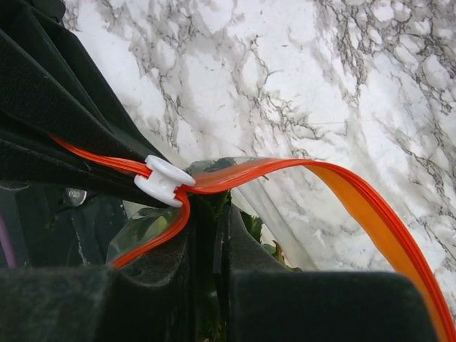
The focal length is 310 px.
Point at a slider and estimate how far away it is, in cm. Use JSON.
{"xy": [163, 180], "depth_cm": 10.0}
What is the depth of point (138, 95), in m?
0.378
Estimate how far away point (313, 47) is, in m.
0.354
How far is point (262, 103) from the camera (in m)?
0.350
